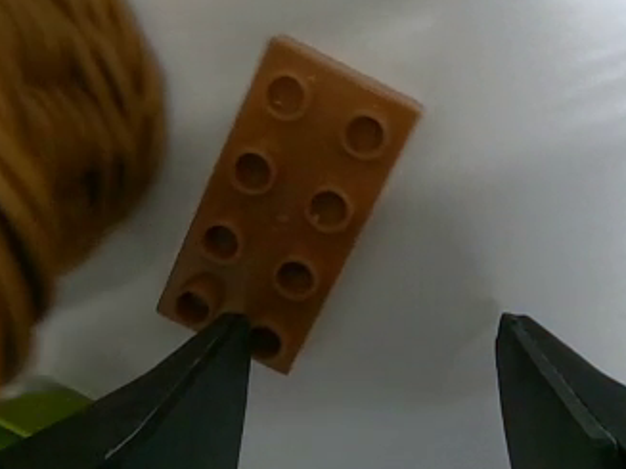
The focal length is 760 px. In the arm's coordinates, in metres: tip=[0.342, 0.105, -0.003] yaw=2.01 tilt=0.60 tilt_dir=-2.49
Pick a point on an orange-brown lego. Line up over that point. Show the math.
Orange-brown lego: at (320, 133)
Going straight down, the gripper lands at: (382, 308)
Gap right in the picture ≈ -0.010 m
Gap up in the picture ≈ 0.039 m
Picture right, in the arm's axes = (cos(yaw), sin(yaw)) = (cos(2.01), sin(2.01)) = (-0.425, 0.905)
Picture up, in the arm's axes = (-sin(yaw), cos(yaw)) = (-0.905, -0.425)
Move = gap right × picture right + gap up × picture up = -0.010 × (-0.425, 0.905) + 0.039 × (-0.905, -0.425) = (-0.031, -0.026) m
Target = tip + move = (0.342, 0.105) + (-0.031, -0.026) = (0.311, 0.079) m
Length of the move = √((-0.031)² + (-0.026)²) = 0.040 m
Lined up already (within 0.02 m)? 0.040 ≥ 0.02, so no
